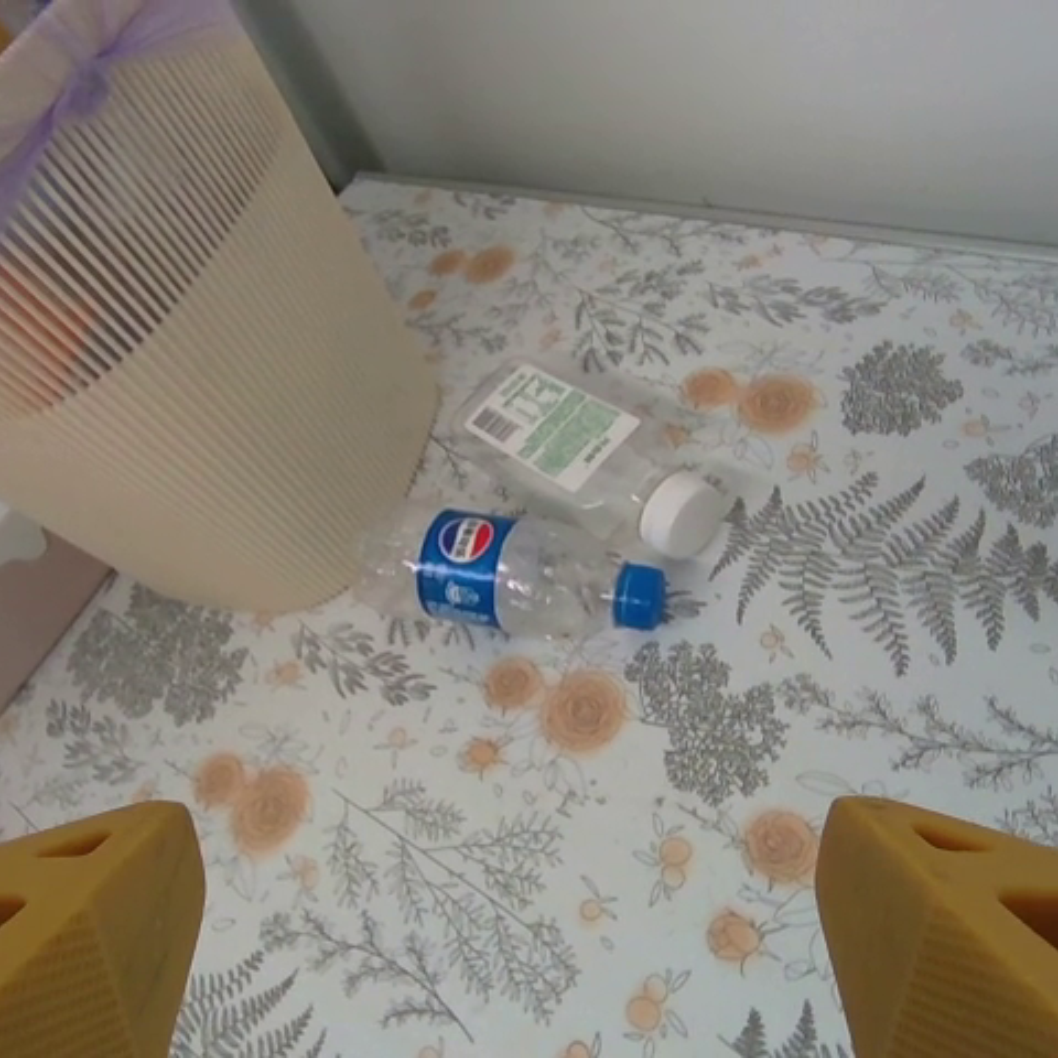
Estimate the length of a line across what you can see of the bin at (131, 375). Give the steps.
Physical span: about 24.5 cm
Opposite edges: (12, 503), (264, 69)
Apparent span = sqrt((264 - 12)^2 + (503 - 69)^2) = 502 px
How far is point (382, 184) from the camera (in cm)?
76.8
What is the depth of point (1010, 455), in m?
0.396
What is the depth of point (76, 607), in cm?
58.7
